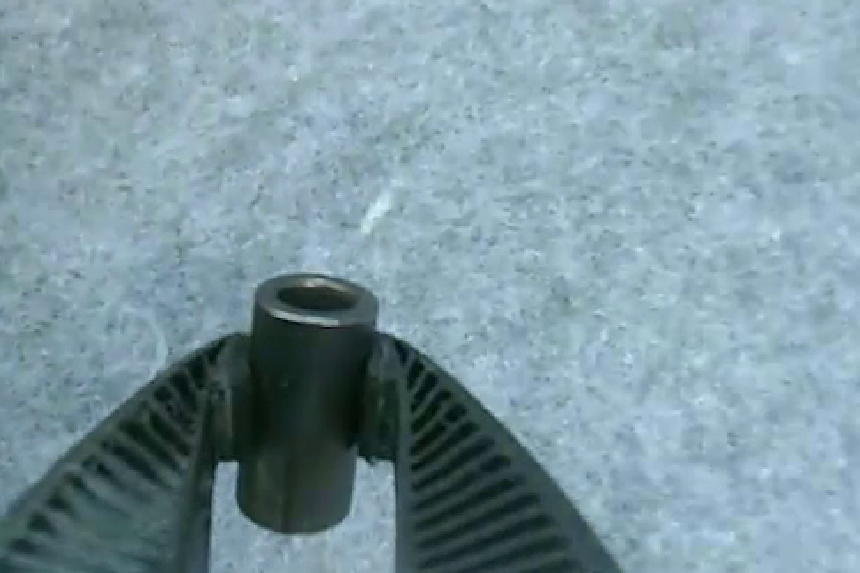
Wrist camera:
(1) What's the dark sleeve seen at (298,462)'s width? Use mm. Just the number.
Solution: 17
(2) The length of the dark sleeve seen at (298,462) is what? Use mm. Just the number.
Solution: 39
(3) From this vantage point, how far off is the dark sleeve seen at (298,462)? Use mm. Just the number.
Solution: 117
